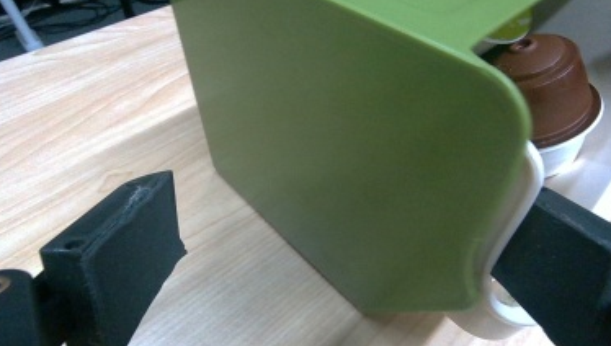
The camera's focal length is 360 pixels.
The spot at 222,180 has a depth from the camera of 8.3 inches.
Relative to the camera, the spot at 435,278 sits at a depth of 4.1 inches.
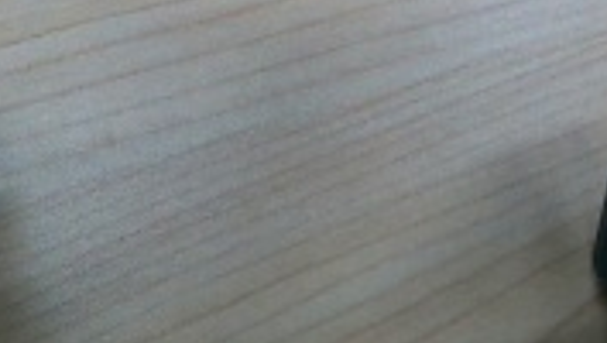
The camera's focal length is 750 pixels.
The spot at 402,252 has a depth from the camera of 4.1 inches.
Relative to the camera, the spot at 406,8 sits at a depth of 4.7 inches.
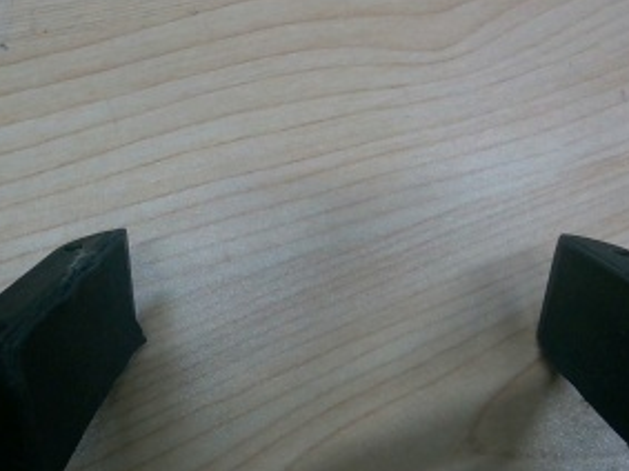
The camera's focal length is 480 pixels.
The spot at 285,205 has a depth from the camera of 4.5 inches.
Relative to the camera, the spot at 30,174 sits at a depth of 4.5 inches.
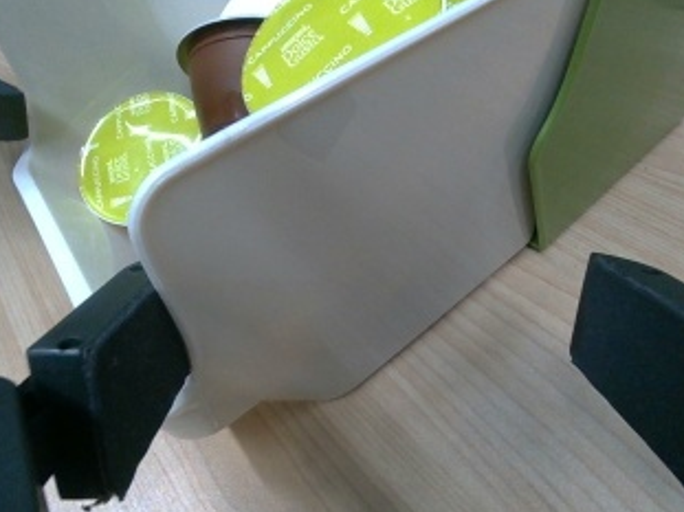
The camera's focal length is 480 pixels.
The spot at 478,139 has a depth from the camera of 4.6 inches.
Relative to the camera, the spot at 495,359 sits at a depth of 6.4 inches.
